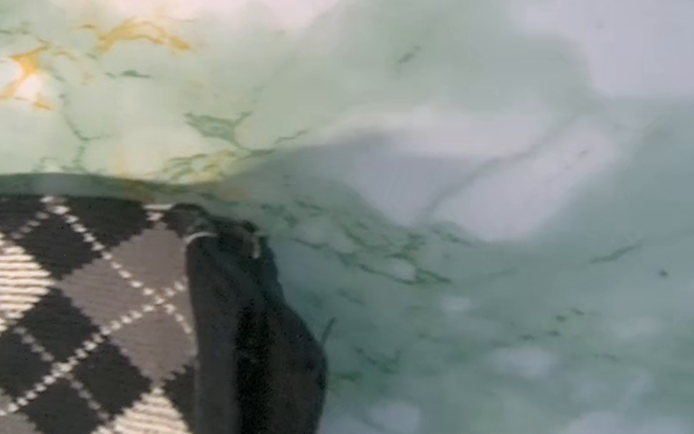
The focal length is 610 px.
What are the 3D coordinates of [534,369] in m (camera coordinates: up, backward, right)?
(-0.027, -0.127, 0.035)

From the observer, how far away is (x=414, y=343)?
132mm

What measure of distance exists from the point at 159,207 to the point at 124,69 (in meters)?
0.034

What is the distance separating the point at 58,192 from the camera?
146 millimetres

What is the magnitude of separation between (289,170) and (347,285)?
26 millimetres

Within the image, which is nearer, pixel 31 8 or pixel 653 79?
pixel 653 79

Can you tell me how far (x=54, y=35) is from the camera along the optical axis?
140 mm

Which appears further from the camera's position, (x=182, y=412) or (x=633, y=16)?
(x=182, y=412)

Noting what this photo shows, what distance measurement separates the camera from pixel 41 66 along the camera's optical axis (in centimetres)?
14.2

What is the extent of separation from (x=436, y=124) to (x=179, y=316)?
0.224 feet

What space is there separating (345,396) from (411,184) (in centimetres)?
4.6

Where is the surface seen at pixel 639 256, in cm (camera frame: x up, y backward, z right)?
(-0.6, -12.1, 5.2)

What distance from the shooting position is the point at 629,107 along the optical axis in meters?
0.117

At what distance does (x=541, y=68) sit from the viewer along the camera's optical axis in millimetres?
119

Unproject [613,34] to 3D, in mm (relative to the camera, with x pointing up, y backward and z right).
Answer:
(31, -116, 47)

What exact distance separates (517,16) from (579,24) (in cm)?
1.1

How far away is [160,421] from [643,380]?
10.0 cm

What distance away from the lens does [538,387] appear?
5.03 inches

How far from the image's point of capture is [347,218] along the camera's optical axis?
13.1 centimetres

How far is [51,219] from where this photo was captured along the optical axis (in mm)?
138

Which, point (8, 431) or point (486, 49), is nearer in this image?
point (486, 49)
